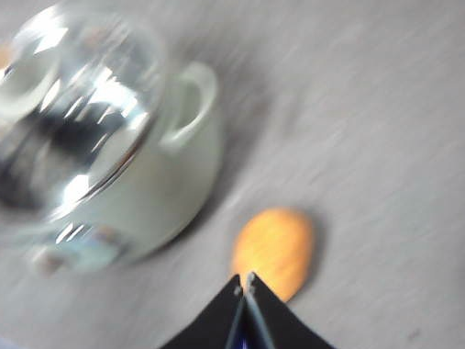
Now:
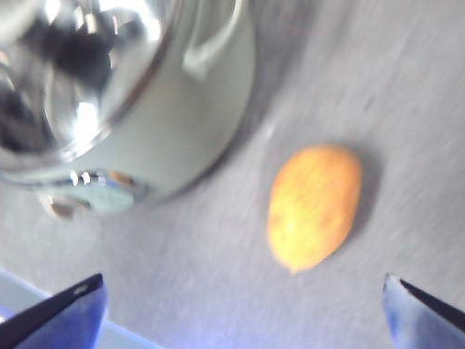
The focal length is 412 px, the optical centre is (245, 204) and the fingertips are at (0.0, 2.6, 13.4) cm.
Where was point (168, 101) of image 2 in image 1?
[149, 172]
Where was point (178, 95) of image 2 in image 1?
[157, 167]
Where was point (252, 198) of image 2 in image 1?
[219, 258]
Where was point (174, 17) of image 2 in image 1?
[158, 107]
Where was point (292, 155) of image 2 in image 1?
[253, 220]
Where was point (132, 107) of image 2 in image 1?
[117, 176]
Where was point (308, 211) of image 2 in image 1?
[266, 259]
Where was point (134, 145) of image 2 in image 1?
[120, 205]
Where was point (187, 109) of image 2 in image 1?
[164, 179]
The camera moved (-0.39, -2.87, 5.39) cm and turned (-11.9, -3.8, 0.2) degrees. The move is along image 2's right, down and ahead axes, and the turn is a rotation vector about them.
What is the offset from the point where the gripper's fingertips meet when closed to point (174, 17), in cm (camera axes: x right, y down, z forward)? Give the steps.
In image 1: (158, 107)
Lens distortion: small
Without the rotation = (158, 107) rotated by (11.9, 3.8, -0.2) degrees = (180, 13)
Disparity in x = 180 − 174 = 6 px, too small to triangulate
Depth ≈ 25.2 cm
Right of the camera = (x − centre x) × depth / focal length = (174 − 245) × 25.2 / 412 = -4.3 cm
Down from the camera = (y − centre y) × depth / focal length = (17 − 204) × 25.2 / 412 = -11.4 cm
Offset = (right, down, depth) − fingertips = (-4.3, -11.4, 25.2) − (0.0, 2.6, 13.4) = (-4.3, -14.0, 11.8) cm
Between the fingers? no
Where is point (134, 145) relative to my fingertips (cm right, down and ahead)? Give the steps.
In image 1: (120, 205)
Lens distortion: small
Without the rotation = (120, 205) rotated by (11.9, 3.8, -0.2) degrees = (147, 119)
Disparity in y = 119 − 145 = -26 px
Pixels from centre = 119 − 204 = -85 px
Depth = (focal length × move down − pixels from centre × move ahead) / disparity = (412 × (-2.87) − (-85) × 5.39) / (-26) = (-1182.44 − (-458.15)) / (-26) = -724.29 / (-26) = 27.9 cm
Right of the camera = (x − centre x) × depth / focal length = (134 − 245) × 27.9 / 412 = -7.5 cm
Down from the camera = (y − centre y) × depth / focal length = (145 − 204) × 27.9 / 412 = -4.0 cm
Offset = (right, down, depth) − fingertips = (-7.5, -4.0, 27.9) − (0.0, 2.6, 13.4) = (-7.5, -6.6, 14.5) cm
Between the fingers? no
